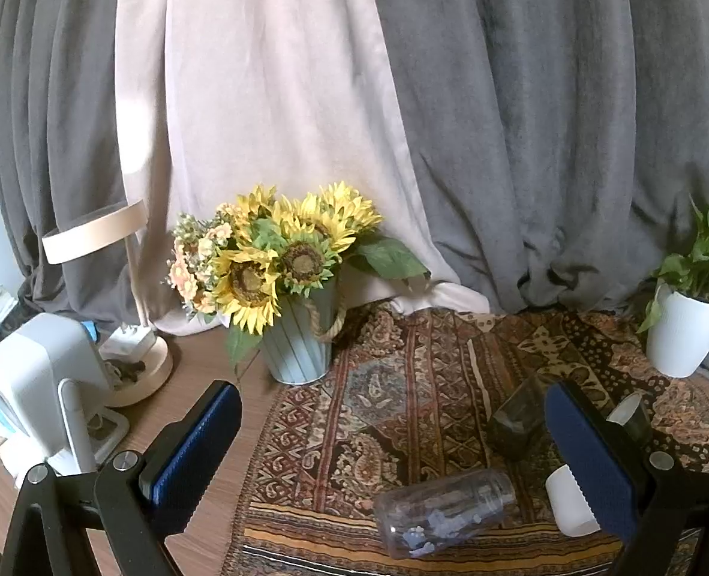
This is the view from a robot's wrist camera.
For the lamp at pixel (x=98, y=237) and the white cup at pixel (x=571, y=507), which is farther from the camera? the lamp
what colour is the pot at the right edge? white
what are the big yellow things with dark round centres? sunflowers
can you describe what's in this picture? a gripper reaches over a patterned rug with a clear plastic container and a few cup-like items on it, with a bucket of artificial-looking flowers, a potted plant, a lamp and long curtains around it.
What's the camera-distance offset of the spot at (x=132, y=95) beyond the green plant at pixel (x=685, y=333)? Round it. roughly 0.12 m
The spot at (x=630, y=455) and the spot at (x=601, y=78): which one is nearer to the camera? the spot at (x=630, y=455)
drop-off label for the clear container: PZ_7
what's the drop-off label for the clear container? PZ_7
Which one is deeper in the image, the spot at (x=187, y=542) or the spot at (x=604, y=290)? the spot at (x=604, y=290)
